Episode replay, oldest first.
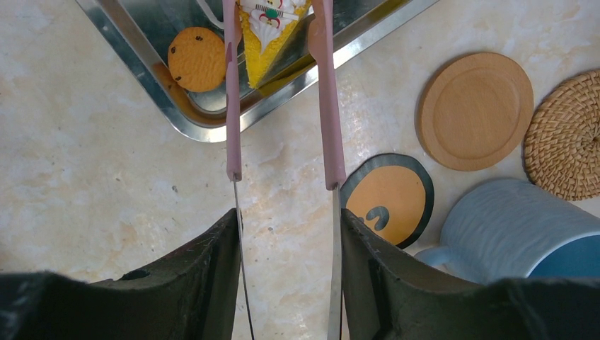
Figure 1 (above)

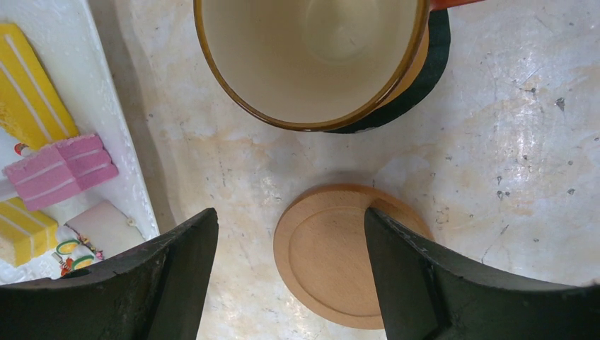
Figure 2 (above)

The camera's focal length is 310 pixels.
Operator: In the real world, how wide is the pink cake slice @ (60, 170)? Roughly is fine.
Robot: 3 centimetres
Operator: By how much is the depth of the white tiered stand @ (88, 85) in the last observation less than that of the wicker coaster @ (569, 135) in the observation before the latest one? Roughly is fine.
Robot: 6 centimetres
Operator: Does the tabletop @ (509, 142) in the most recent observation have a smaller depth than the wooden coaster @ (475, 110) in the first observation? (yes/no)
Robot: yes
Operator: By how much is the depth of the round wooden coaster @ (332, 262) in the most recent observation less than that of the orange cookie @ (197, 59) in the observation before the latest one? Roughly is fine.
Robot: 4 centimetres
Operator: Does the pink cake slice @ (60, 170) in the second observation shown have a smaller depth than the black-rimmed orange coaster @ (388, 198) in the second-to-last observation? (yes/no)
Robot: yes
